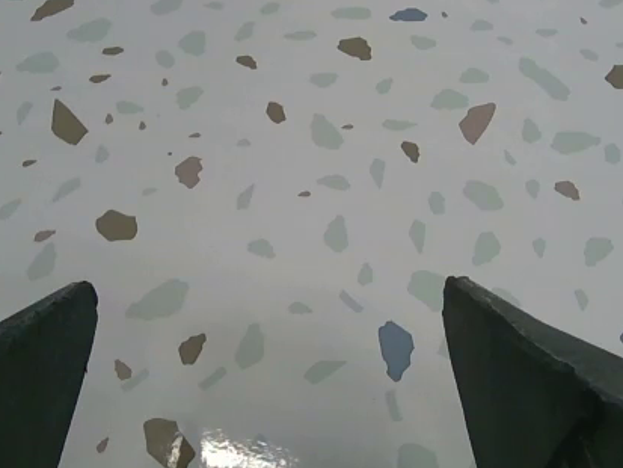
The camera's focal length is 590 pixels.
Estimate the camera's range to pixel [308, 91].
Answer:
281 mm
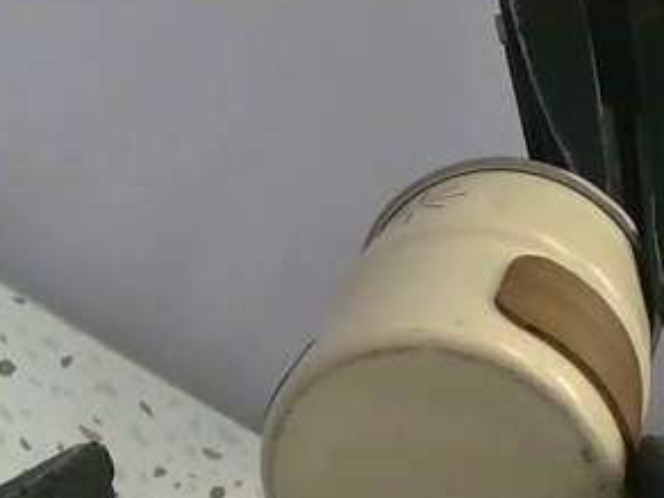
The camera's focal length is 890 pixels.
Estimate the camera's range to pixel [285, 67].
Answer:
729 mm
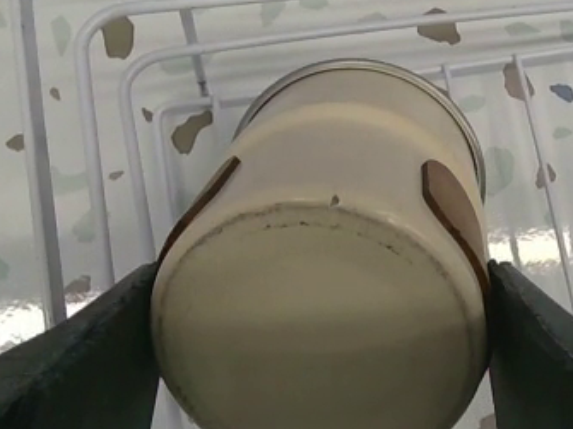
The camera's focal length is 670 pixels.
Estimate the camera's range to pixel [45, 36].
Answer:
259 mm
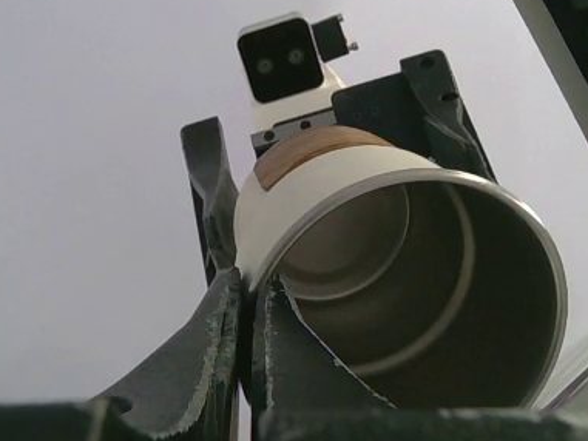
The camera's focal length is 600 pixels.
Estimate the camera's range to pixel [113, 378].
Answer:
779 mm
